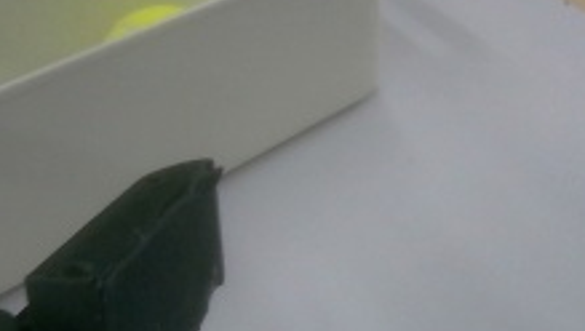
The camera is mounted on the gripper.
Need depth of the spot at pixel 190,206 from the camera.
Measured from the camera, the spot at pixel 190,206 is 8.6 cm away.

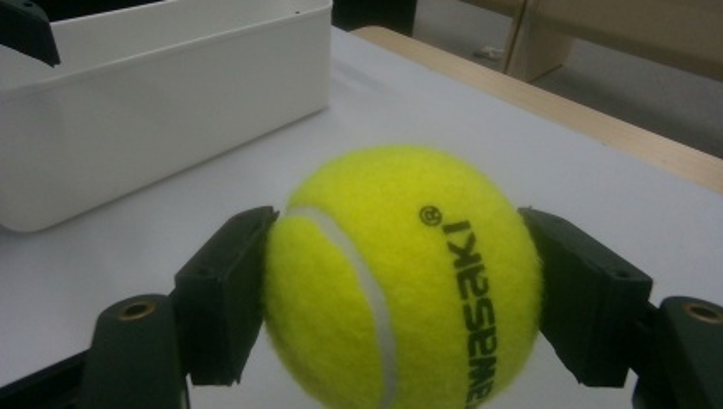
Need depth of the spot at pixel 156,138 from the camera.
Measured from the camera, the spot at pixel 156,138 is 26.0 cm away.

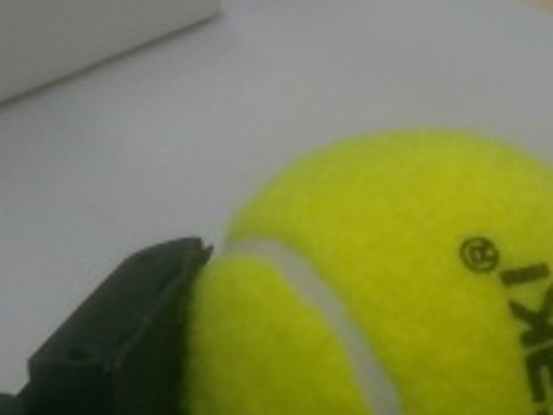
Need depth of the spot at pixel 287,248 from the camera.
Measured from the camera, the spot at pixel 287,248 is 7.5 cm away.

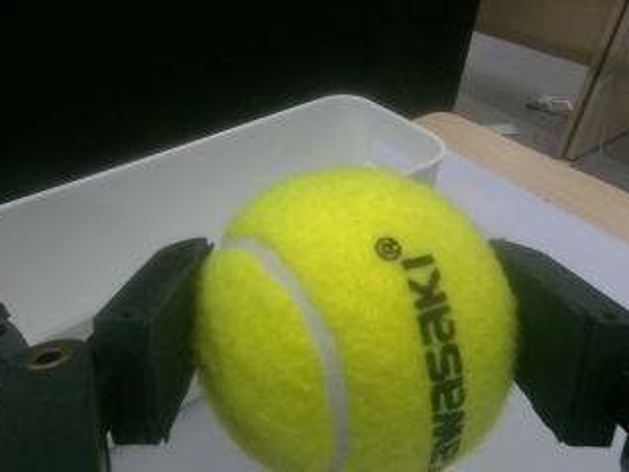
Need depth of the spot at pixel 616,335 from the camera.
Measured from the camera, the spot at pixel 616,335 is 6.3 cm away.

